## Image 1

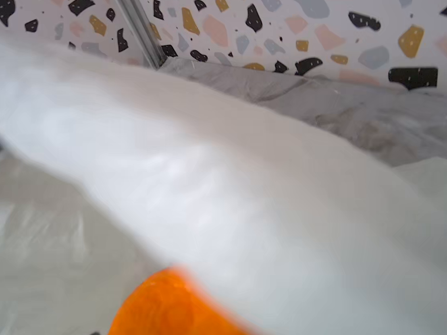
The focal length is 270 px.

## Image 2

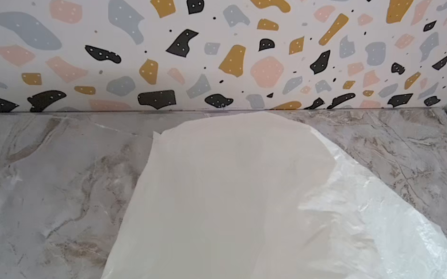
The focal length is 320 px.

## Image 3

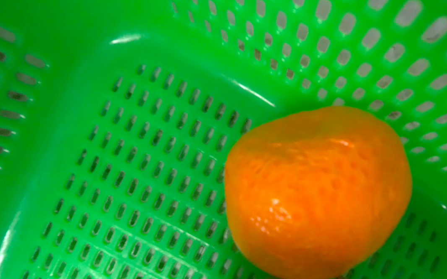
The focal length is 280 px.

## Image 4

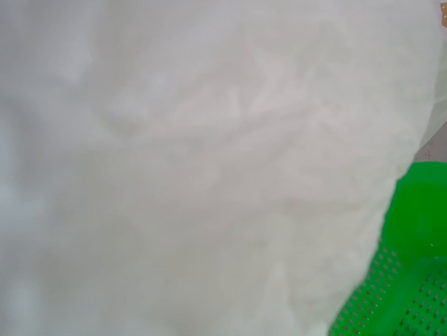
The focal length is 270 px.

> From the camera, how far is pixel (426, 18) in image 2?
Around 514 millimeters.
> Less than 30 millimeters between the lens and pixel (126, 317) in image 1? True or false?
False.
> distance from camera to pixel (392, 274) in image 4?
Estimated at 241 millimeters.
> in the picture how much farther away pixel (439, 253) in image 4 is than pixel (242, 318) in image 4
Pixel (439, 253) in image 4 sits 117 millimeters further back.
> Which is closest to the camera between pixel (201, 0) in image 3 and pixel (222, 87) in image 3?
It's pixel (201, 0) in image 3.
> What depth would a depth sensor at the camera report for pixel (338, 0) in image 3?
I'd estimate 83 millimeters.
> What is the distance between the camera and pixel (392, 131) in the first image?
The camera is 379 millimeters from pixel (392, 131) in the first image.
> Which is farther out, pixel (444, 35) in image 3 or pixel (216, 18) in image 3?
Pixel (216, 18) in image 3 is farther.
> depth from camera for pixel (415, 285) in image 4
About 230 millimeters from the camera.
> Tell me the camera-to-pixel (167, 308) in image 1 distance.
Roughly 75 millimeters from the viewpoint.
